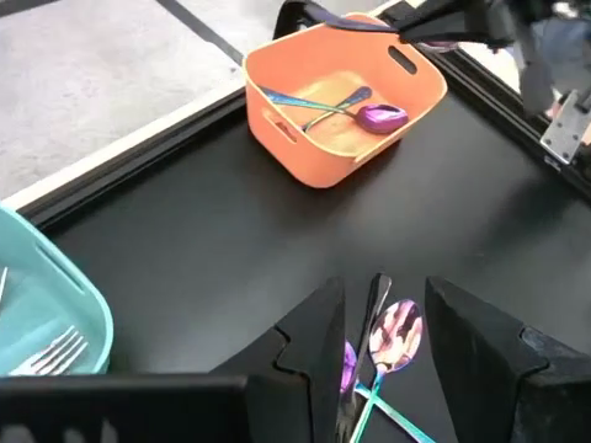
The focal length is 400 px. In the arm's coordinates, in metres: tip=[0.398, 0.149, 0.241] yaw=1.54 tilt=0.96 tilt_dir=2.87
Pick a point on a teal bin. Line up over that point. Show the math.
Teal bin: at (14, 307)
Spot straight below the gripper: (262, 412)
Gap right in the picture ≈ -0.184 m
Gap up in the picture ≈ 0.058 m
Picture right, in the arm's axes = (cos(yaw), sin(yaw)) = (cos(1.54), sin(1.54)) = (0.031, 1.000)
Picture up, in the arm's axes = (-sin(yaw), cos(yaw)) = (-1.000, 0.031)
Move = gap right × picture right + gap up × picture up = -0.184 × (0.031, 1.000) + 0.058 × (-1.000, 0.031) = (-0.064, -0.182) m
New position = tip + move = (0.398, 0.149) + (-0.064, -0.182) = (0.334, -0.033) m
Length of the move = √((-0.064)² + (-0.182)²) = 0.193 m
Lined up before moving (within 0.02 m)? 0.193 ≥ 0.02, so no
